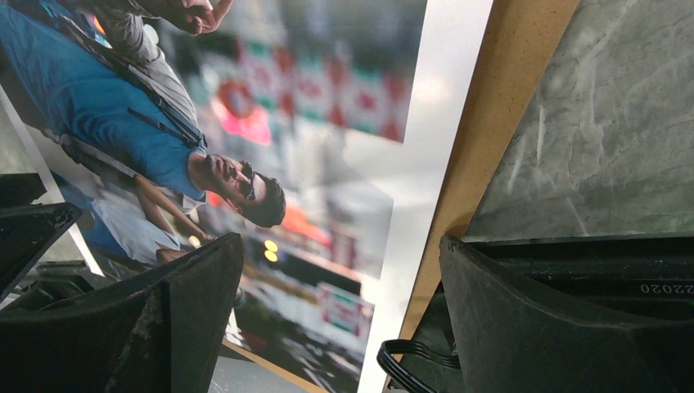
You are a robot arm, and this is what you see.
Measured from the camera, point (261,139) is 16 cm away.
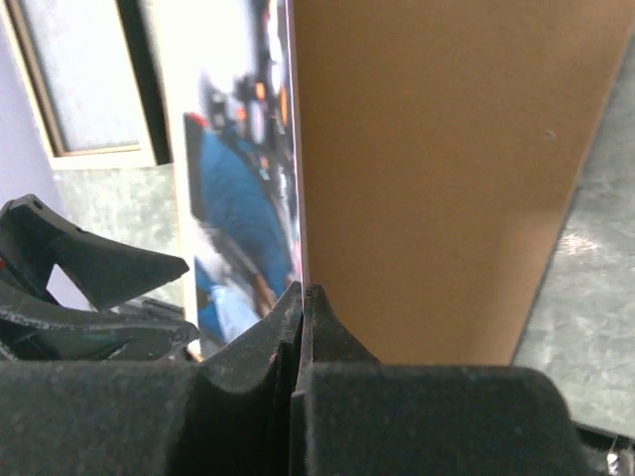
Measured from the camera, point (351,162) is 22 cm away.
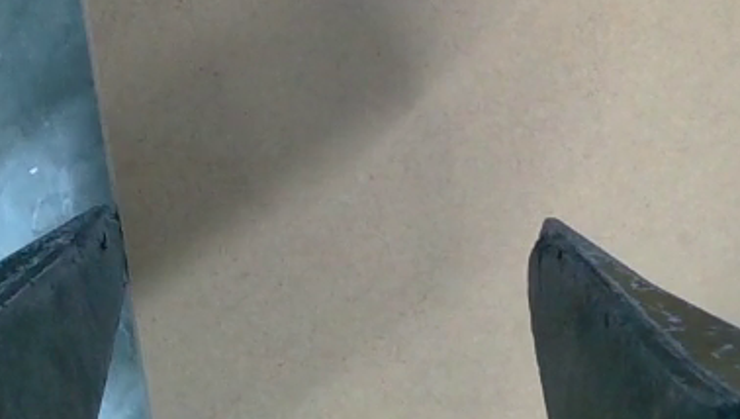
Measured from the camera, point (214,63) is 17 cm away.
